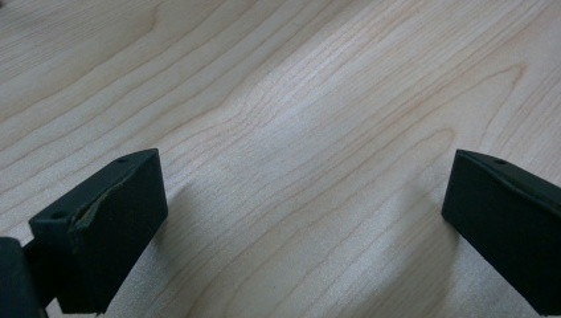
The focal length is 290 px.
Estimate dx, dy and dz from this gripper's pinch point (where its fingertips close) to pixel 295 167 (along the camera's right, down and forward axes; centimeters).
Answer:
(-0.4, 0.1, -0.5)

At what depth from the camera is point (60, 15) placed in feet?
0.46

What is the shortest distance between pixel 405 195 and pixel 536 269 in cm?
4.3

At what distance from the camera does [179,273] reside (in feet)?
0.30

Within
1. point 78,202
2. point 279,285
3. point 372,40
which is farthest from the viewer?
point 372,40

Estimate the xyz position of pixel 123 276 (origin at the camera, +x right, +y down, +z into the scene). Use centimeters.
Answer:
(-3.8, 2.8, 6.9)

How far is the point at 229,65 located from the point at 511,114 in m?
0.12

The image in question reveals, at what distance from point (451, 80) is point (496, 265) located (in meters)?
0.08

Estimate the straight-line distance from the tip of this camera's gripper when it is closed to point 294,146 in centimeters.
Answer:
0.8

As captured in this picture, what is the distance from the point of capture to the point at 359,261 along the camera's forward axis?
9.3 centimetres

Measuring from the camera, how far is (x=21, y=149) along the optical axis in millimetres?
111

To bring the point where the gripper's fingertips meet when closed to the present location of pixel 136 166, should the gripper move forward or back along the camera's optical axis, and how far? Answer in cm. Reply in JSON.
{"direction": "back", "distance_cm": 3.7}

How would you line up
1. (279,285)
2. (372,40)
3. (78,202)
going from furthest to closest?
(372,40), (279,285), (78,202)

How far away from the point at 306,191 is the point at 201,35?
0.293ft

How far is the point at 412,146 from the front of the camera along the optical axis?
0.11 meters

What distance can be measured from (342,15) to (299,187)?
91mm

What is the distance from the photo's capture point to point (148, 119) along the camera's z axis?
11.6 cm

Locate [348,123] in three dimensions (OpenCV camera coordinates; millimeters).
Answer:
(27, -14, 114)

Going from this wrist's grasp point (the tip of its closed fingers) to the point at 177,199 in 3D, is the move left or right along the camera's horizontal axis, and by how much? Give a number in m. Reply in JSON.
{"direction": "left", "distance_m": 0.047}

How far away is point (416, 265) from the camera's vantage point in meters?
0.09

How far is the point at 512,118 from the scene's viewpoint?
0.12 m

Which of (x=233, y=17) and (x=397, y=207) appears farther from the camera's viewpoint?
(x=233, y=17)

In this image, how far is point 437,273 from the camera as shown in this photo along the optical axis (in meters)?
0.09

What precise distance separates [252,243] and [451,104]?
0.10m

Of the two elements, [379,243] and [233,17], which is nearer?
[379,243]

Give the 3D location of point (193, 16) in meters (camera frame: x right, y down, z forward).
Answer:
(-0.042, -0.070, 0.140)
